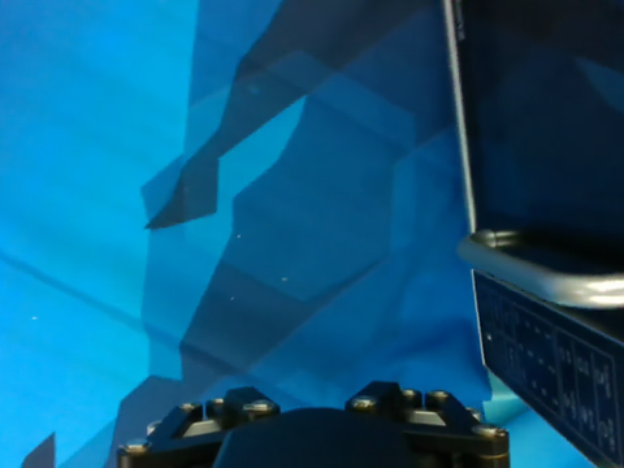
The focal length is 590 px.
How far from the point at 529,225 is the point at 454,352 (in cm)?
16.1

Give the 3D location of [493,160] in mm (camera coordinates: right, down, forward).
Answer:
(117, -47, 378)

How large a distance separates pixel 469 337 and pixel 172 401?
239 mm

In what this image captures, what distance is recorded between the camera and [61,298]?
1.435 feet

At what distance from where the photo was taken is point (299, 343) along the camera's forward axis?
458 millimetres

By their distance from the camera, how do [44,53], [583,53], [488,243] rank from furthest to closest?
1. [44,53]
2. [488,243]
3. [583,53]

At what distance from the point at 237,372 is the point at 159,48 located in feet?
0.812

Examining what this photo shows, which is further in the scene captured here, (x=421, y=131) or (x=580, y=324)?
(x=421, y=131)

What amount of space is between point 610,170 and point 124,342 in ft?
1.148

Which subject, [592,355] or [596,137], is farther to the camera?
[592,355]

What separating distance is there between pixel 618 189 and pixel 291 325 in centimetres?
27.0

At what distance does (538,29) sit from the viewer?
29.3 centimetres

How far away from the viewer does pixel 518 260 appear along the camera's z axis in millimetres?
295

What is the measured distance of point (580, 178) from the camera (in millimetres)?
278

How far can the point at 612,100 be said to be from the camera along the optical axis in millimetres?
240

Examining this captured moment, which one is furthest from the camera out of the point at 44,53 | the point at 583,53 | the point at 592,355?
the point at 44,53

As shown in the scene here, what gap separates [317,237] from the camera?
450 millimetres

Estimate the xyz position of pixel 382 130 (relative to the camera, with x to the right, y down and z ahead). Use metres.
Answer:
(0.054, -0.078, 0.445)

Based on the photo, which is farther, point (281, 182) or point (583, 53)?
point (281, 182)

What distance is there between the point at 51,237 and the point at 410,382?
294 mm

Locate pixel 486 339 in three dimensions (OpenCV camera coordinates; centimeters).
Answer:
(12.9, 7.8, 43.1)

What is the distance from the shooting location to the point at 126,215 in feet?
1.427

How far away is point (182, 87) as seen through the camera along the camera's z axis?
429 millimetres
